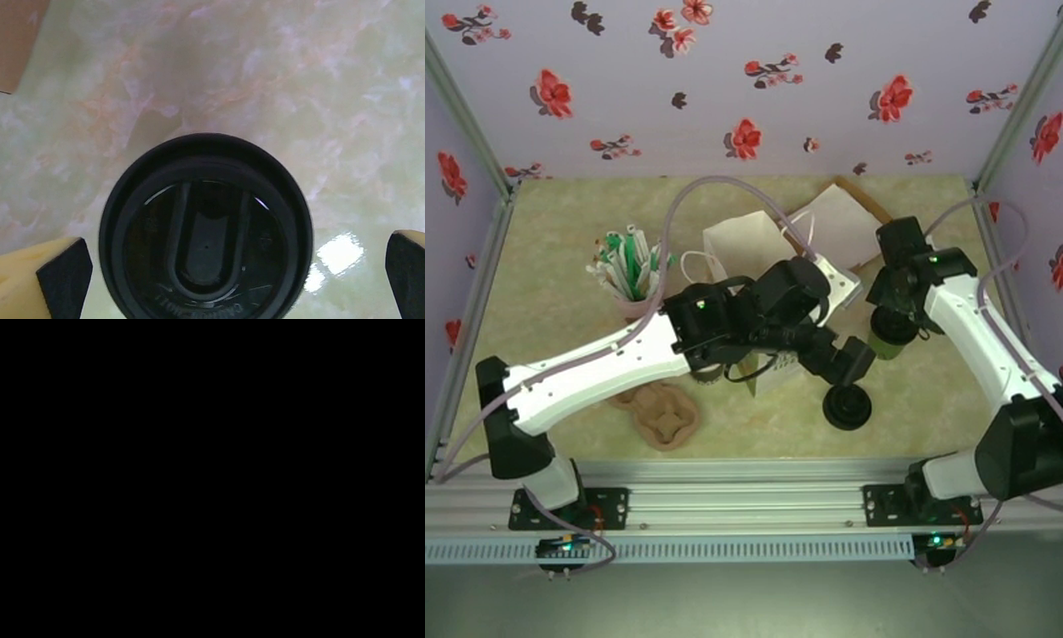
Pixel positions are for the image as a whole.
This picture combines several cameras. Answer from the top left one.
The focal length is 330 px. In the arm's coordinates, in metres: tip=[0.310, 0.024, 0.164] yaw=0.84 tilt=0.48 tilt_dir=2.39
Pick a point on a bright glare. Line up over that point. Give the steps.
Bright glare: pixel (340, 251)
Spot straight below the gripper: (237, 223)
Gap right in the image ≈ 0.076 m
Gap up in the image ≈ -0.057 m
Image right, in the arm's axes = (cos(yaw), sin(yaw)) = (cos(0.84), sin(0.84)) = (0.667, 0.745)
Image up, in the arm's axes = (-sin(yaw), cos(yaw)) = (-0.745, 0.667)
Move = gap right * image right + gap up * image up = 0.076 * (0.667, 0.745) + (-0.057) * (-0.745, 0.667) = (0.093, 0.019) m
Goal = tip + move = (0.310, 0.024) + (0.093, 0.019) = (0.403, 0.043) m
Distance to move = sqrt(0.093^2 + 0.019^2) = 0.095 m
Lined up before moving (within 0.02 m)? 0.095 >= 0.02, so no
